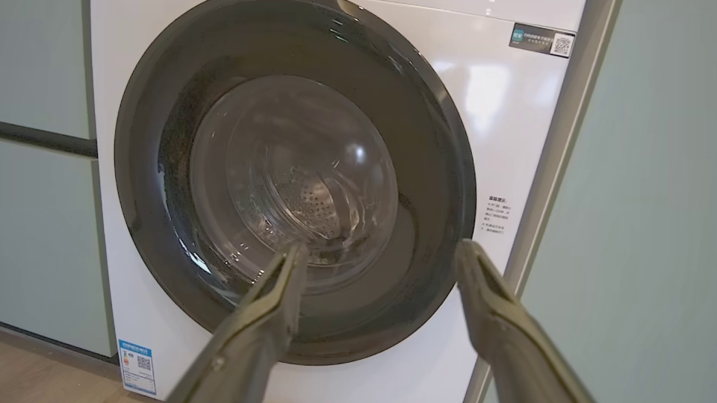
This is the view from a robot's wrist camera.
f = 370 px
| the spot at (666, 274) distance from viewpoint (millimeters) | 459 |
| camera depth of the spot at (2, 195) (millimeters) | 622 |
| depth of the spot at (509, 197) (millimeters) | 451 |
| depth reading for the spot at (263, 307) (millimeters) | 88 |
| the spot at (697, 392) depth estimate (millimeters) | 501 |
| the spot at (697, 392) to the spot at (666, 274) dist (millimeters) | 211 |
